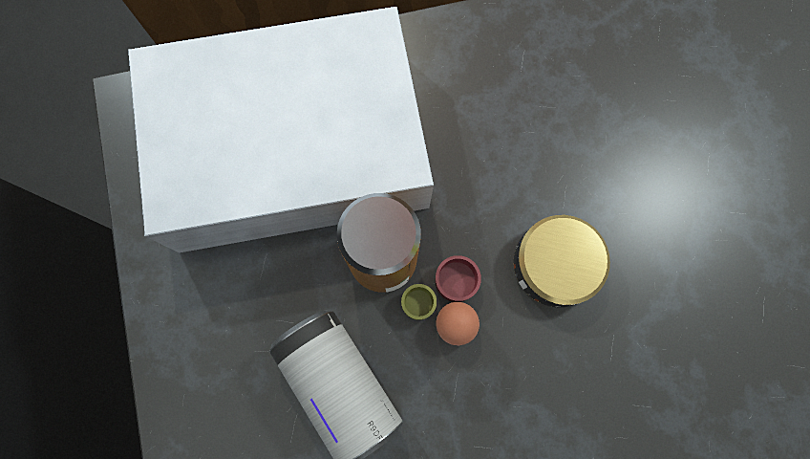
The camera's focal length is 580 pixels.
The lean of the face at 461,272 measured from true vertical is 90 deg.
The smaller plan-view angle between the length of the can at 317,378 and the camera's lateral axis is 56 deg.
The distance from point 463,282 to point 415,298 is 4.9cm.
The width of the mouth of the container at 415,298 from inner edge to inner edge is 2.7cm.
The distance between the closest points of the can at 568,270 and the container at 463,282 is 3.6cm.
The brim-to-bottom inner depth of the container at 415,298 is 1.7cm.
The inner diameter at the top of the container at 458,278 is 3.7cm.
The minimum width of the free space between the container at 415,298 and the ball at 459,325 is 0.5cm.
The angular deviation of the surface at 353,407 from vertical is 78 deg.
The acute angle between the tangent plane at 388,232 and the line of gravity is 90 deg.
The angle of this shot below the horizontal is 77 deg.
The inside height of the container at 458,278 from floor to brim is 1.7cm.
